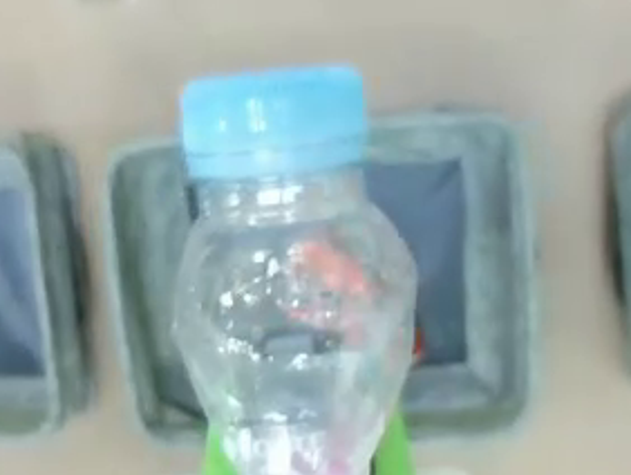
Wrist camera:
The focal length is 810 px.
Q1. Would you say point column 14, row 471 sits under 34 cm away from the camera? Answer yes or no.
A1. no

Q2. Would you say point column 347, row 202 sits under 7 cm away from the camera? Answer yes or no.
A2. no

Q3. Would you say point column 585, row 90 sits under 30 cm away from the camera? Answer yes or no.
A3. no

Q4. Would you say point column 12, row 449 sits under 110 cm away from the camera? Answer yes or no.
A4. yes

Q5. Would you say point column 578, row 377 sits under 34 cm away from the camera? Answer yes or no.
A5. no

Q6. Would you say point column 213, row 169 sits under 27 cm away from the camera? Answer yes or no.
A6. yes

